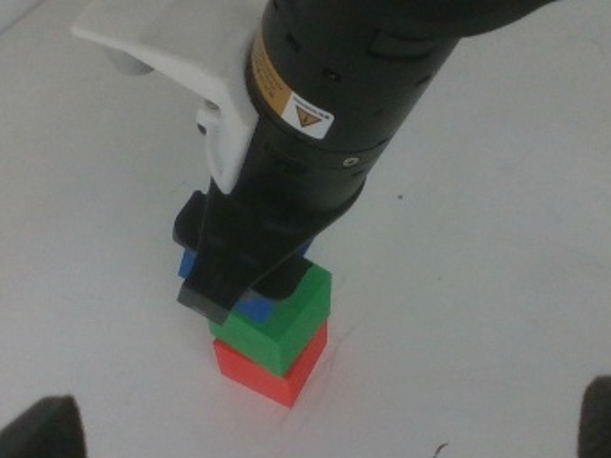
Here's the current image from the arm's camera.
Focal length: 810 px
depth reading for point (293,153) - 10.7 in
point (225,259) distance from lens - 12.5 in
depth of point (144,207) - 23.4 in
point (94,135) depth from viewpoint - 24.9 in
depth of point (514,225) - 22.4 in
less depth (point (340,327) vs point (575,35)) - point (340,327)
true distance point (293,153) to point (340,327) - 11.0 in
